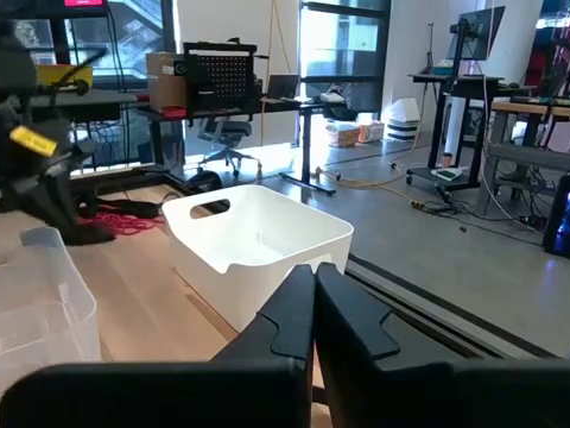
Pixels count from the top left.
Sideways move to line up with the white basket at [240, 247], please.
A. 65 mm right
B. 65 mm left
B
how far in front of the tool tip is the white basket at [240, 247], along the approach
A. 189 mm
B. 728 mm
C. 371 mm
C
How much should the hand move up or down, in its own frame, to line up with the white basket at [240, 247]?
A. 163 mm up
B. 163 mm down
B
